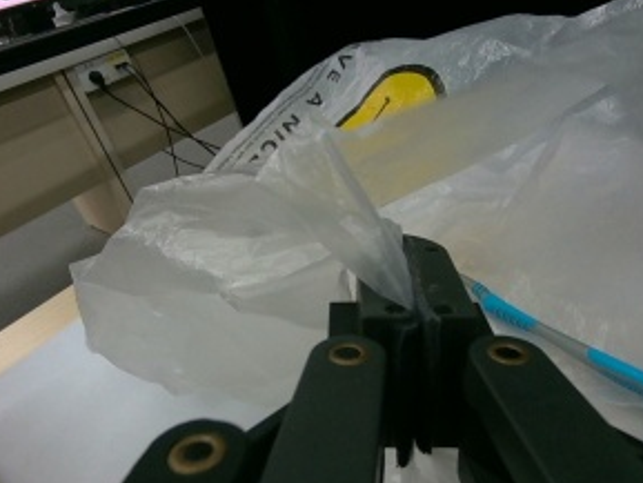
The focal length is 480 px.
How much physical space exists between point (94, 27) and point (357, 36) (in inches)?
24.53

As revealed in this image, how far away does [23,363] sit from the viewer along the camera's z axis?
371 millimetres

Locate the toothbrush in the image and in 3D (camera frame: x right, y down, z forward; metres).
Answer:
(584, 348), at (0.141, 0.057, 0.248)

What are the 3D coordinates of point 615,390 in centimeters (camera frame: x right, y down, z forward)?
(14.8, 7.5, 23.0)

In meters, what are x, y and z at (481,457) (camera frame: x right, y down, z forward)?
(0.023, 0.032, 0.069)

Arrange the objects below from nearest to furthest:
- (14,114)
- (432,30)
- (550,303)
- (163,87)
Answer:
(550,303)
(432,30)
(14,114)
(163,87)

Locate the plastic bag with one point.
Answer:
(254, 232)

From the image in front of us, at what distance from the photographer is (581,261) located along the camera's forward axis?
296 millimetres

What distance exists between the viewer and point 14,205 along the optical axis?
4.747 ft

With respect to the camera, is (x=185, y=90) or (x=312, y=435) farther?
(x=185, y=90)

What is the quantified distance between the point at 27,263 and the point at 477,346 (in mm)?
2267

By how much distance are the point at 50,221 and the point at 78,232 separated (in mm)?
258

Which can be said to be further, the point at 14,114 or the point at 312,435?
the point at 14,114

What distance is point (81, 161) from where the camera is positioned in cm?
155.1

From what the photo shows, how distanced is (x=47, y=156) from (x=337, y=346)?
1.64 metres

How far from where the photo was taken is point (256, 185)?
0.437 feet

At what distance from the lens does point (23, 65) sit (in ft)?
3.13

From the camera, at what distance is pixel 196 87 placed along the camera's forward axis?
5.648ft

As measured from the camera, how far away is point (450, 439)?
0.260 feet
